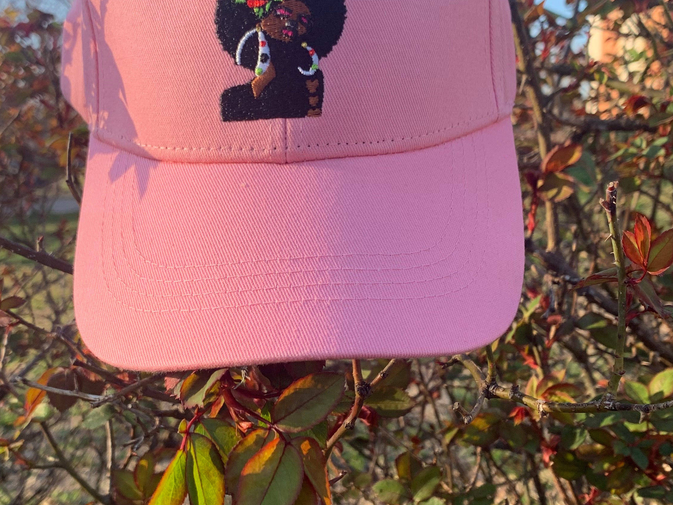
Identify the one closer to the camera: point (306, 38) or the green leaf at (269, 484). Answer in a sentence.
Of point (306, 38) and the green leaf at (269, 484), the shallower in depth is the green leaf at (269, 484).

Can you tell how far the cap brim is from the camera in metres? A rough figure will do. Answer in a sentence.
The cap brim has a depth from the camera of 0.35 m.

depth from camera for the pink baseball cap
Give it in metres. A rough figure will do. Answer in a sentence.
The pink baseball cap sits 0.38 m from the camera.

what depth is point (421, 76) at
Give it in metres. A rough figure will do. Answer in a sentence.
The distance from the camera to point (421, 76) is 0.39 m.

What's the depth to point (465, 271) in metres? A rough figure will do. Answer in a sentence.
The depth of point (465, 271) is 0.37 m.

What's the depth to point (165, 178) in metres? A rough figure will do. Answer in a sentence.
Point (165, 178) is at a depth of 0.40 m.

